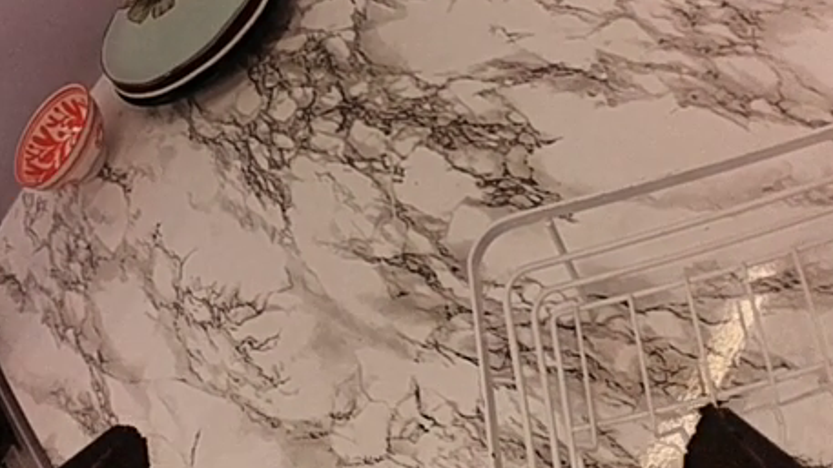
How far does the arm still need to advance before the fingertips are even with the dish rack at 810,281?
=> 162 millimetres
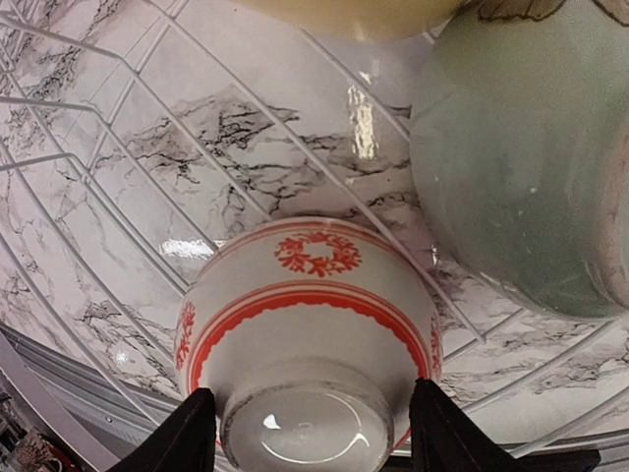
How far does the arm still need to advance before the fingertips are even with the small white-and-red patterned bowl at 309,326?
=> 10 millimetres
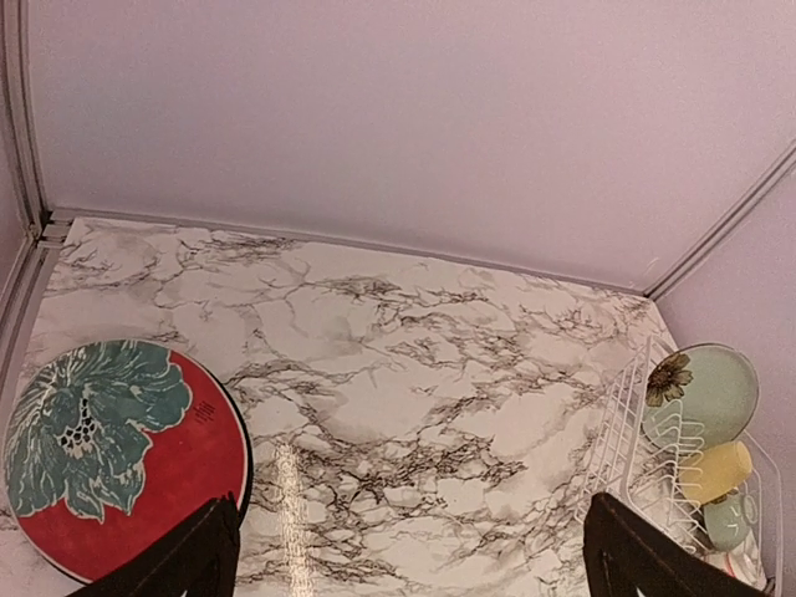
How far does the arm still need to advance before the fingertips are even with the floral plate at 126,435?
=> 153 millimetres
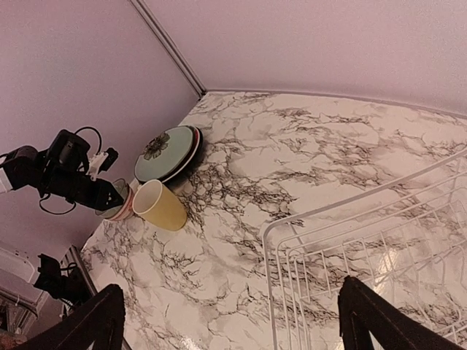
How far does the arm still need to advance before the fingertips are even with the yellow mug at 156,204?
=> 323 millimetres
